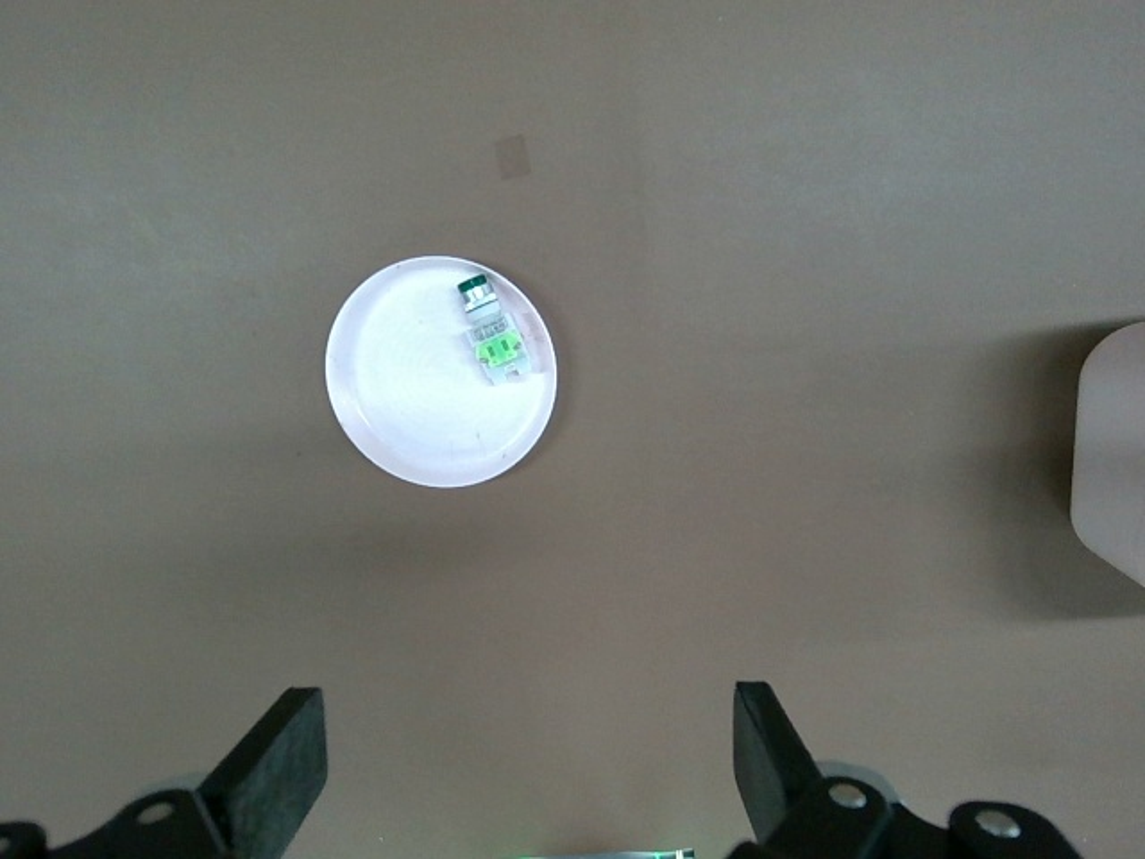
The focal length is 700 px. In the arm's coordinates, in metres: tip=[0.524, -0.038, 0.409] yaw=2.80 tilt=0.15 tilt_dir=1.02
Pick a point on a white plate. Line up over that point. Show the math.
White plate: at (415, 403)
Where the gripper would land: (580, 395)
Offset right in the image ≈ -0.136 m
Offset up in the image ≈ -0.004 m
Image right, in the arm's axes = (cos(yaw), sin(yaw)) = (cos(2.80), sin(2.80)) = (-0.942, 0.335)
Image up, in the arm's axes = (-sin(yaw), cos(yaw)) = (-0.335, -0.942)
Move = offset right * image right + offset up * image up = -0.136 * (-0.942, 0.335) + (-0.004) * (-0.335, -0.942) = (0.129, -0.042) m
Target = tip + move = (0.524, -0.038) + (0.129, -0.042) = (0.653, -0.080) m
Length of the move = sqrt(0.129^2 + (-0.042)^2) = 0.136 m
Lined up already (within 0.02 m)? 0.136 >= 0.02, so no
